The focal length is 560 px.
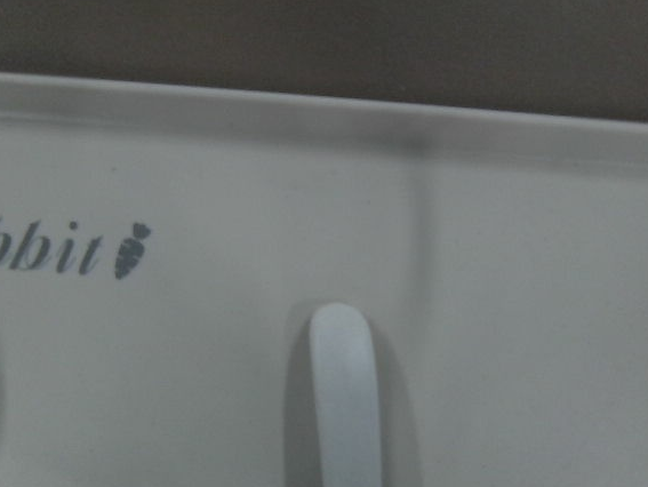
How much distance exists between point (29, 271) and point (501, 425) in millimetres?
155

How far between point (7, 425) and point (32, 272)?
1.91 inches

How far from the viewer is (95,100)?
17.6cm

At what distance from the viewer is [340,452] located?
6.42 inches

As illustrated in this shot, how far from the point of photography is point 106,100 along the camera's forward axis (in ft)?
0.579

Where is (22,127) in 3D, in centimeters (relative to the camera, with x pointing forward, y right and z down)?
(18.1, -9.3, -3.6)

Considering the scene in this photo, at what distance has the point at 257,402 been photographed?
175 mm

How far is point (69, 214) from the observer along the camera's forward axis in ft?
0.592

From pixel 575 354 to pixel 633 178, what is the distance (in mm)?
58

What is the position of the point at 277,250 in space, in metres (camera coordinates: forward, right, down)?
(0.176, -0.014, 0.002)

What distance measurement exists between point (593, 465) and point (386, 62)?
142mm

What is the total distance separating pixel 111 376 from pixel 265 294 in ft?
0.179

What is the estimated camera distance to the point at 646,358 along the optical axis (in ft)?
0.551

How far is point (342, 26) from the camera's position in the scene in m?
0.177

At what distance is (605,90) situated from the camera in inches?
6.73

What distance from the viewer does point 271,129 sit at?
176mm

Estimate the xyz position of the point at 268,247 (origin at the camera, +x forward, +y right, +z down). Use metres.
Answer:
(0.176, -0.017, 0.001)

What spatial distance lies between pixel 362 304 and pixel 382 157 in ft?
0.152
